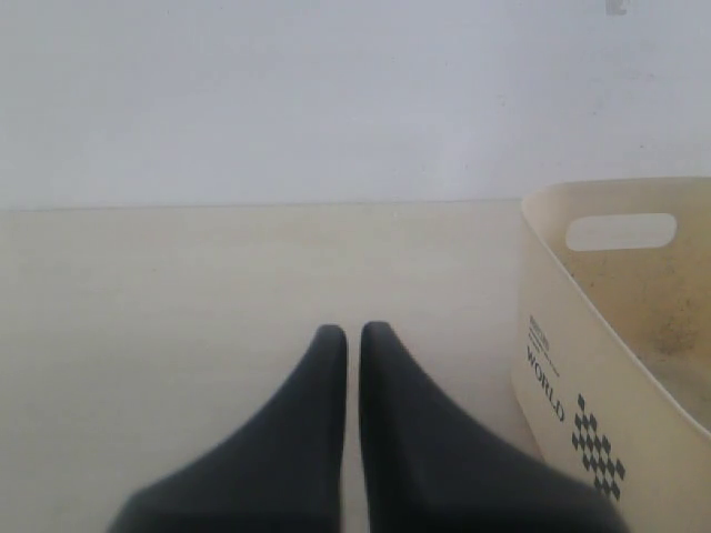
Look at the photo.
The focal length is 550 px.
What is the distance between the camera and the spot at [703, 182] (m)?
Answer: 0.371
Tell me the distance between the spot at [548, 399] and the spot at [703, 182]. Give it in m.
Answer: 0.186
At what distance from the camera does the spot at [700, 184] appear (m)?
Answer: 0.372
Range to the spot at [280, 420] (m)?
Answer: 0.080
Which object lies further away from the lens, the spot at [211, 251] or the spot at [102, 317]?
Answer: spot at [211, 251]
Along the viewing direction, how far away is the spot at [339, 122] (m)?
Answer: 0.649
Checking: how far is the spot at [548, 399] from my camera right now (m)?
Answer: 0.321
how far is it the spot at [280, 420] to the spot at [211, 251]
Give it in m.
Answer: 0.541
